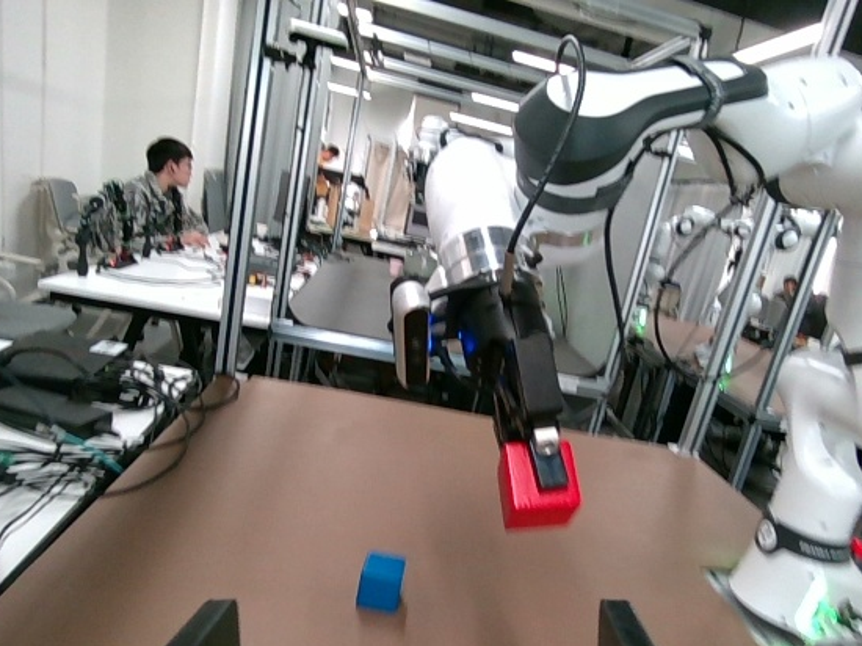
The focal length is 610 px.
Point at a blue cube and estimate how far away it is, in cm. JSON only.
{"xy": [380, 591], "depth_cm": 73.9}
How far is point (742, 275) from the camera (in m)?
1.498
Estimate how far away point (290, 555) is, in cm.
80.9
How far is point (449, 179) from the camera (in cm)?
63.8
